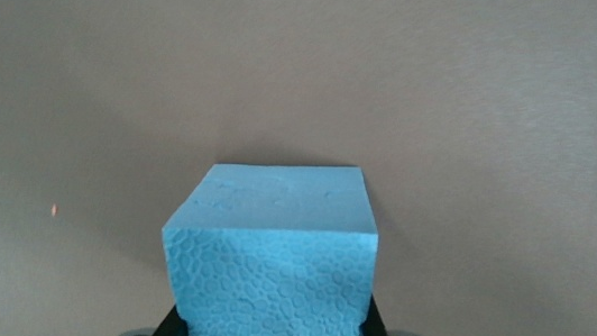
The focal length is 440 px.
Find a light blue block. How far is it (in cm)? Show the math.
Position in the image: (271, 246)
Edges: (171, 282), (370, 286)
Size in the image = sqrt((370 - 171)**2 + (286 - 282)**2) = 199 px
Real size ~ 5.9 cm
Distance from the camera = focal length * real size / size in the image = 440 * 5.9 / 199 = 13.0 cm
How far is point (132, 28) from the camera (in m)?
0.163
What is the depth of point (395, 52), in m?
0.162
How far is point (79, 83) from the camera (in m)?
0.170
